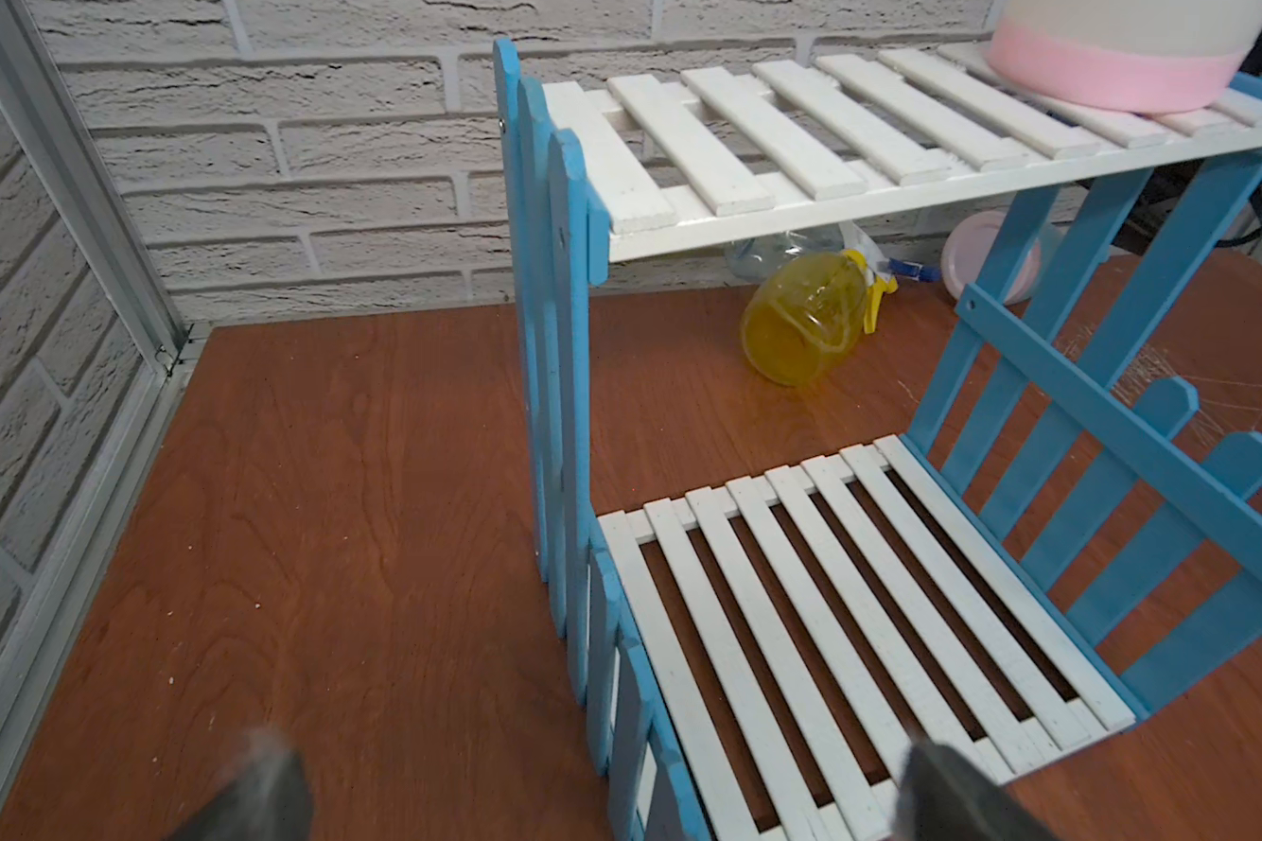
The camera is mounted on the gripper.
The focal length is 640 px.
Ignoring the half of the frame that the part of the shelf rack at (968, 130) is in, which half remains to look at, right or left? Left
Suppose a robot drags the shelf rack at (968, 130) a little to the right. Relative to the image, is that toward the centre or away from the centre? Away from the centre
